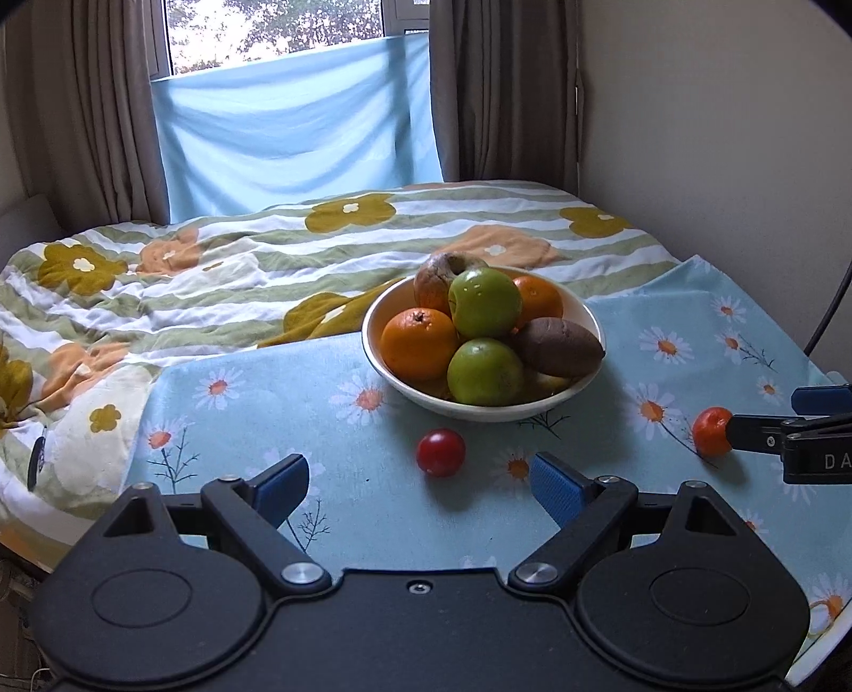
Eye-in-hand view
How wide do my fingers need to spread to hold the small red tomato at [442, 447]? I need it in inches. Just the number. 1.2
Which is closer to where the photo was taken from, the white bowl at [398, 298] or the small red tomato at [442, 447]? small red tomato
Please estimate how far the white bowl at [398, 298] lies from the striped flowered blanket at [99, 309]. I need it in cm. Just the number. 93.0
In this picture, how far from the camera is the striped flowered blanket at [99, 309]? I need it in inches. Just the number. 30.9
